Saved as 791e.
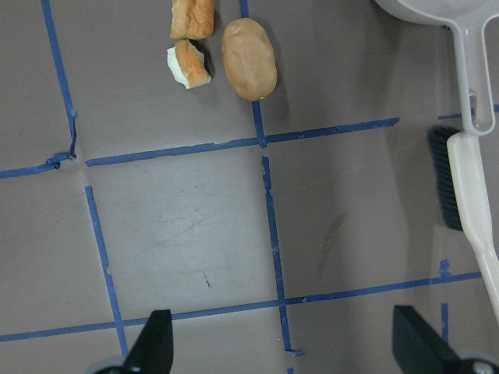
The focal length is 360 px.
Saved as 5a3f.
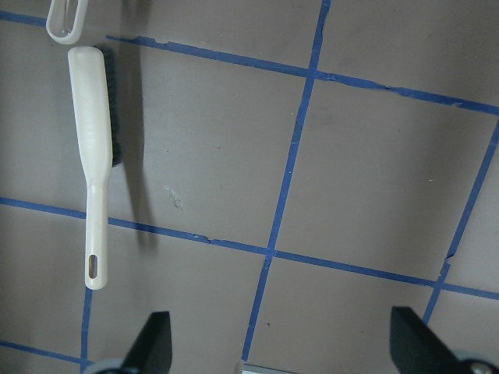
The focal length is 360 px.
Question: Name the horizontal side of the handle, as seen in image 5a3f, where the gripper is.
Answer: right

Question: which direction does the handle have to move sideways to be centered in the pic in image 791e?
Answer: left

